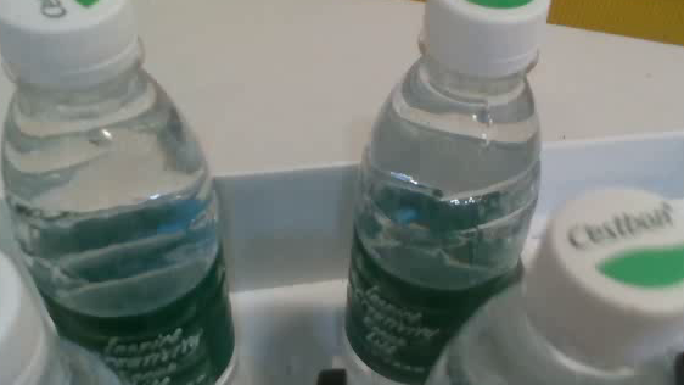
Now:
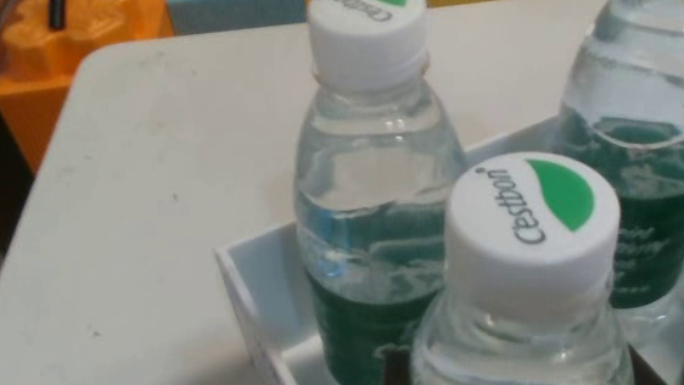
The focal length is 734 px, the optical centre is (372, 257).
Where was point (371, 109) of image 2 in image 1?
[57, 108]
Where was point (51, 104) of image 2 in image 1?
out of view
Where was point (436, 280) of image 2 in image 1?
[149, 305]
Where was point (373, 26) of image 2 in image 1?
[41, 20]
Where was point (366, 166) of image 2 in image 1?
[55, 168]
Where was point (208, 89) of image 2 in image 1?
[154, 19]
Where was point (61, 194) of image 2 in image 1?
out of view
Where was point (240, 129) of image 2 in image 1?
[164, 70]
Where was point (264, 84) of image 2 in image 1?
[212, 29]
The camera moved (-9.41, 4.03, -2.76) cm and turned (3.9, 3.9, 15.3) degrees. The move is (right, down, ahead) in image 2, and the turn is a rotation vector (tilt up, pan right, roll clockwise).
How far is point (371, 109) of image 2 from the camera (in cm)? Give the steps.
In image 1: (57, 108)
Lens distortion: small
Without the rotation = (57, 108) rotated by (-3.9, -3.9, -15.3) degrees = (-23, 252)
Shift in x = -23 - 371 = -394 px
Pixels from centre = -23 - 372 = -395 px
Depth = (focal length × move right - pixels from centre × move ahead) / shift = (734 × (-9.41) - (-395) × (-2.76)) / (-394) = (-6906.94 - 1090.2) / (-394) = -7997.14 / (-394) = 20.3 cm
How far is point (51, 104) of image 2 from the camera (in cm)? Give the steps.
In image 1: out of view, so can't triangulate
Depth by eye ≈ 71.8 cm
